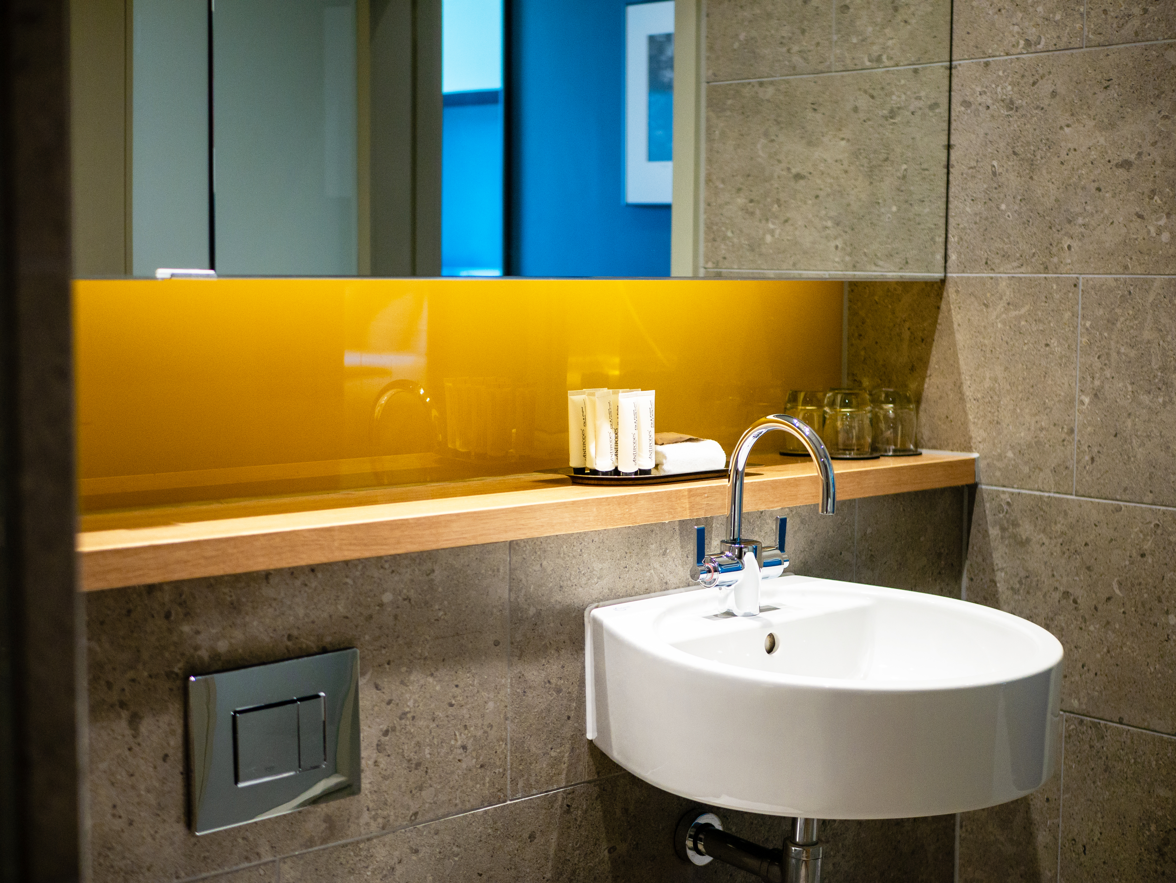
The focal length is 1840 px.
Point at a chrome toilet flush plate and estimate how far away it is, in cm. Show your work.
Position in the image: (273, 738)
Endpoints: (191, 795), (358, 680)
Size in pixels = √((358 − 191)² + (795 − 680)²) = 203 px
Actual size ≈ 21.8 cm
Distance = focal length × actual size / size in pixels = 1840 × 21.8 / 203 = 197.6 cm
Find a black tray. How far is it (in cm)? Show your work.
Position in the image: (641, 477)
Endpoints: (540, 470), (761, 463)
Size in pixels = √((761 − 540)² + (470 − 463)²) = 221 px
Actual size ≈ 27.7 cm
Distance = focal length × actual size / size in pixels = 1840 × 27.7 / 221 = 230.6 cm
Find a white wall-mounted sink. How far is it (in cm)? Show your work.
Position in the image: (826, 698)
Endpoints: (589, 688), (1059, 716)
Size in pixels = √((1059 − 589)² + (716 − 688)²) = 471 px
Actual size ≈ 51.6 cm
Distance = focal length × actual size / size in pixels = 1840 × 51.6 / 471 = 201.6 cm
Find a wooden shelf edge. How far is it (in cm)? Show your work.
Position in the image: (473, 522)
Endpoints: (85, 565), (974, 466)
Size in pixels = √((974 − 85)² + (565 − 466)²) = 894 px
Actual size ≈ 100.1 cm
Distance = focal length × actual size / size in pixels = 1840 × 100.1 / 894 = 206.0 cm
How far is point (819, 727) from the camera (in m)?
1.95
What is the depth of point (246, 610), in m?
1.95
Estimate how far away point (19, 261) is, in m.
1.16
